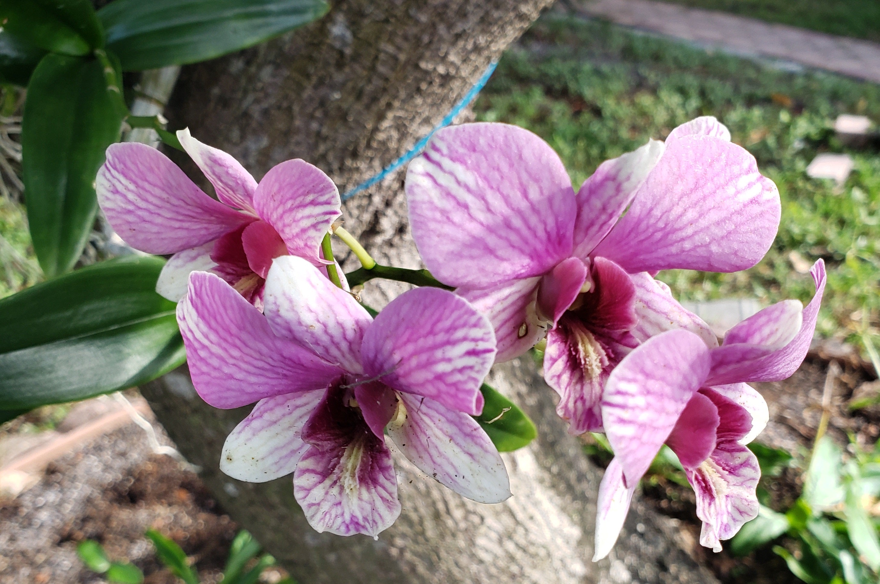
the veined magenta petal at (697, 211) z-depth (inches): 5.9
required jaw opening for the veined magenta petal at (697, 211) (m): 0.027
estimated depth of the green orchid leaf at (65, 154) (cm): 24.4
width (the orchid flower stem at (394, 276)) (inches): 0.1
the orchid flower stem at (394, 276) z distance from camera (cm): 17.1
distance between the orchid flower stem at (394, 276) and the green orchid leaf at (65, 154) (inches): 5.3
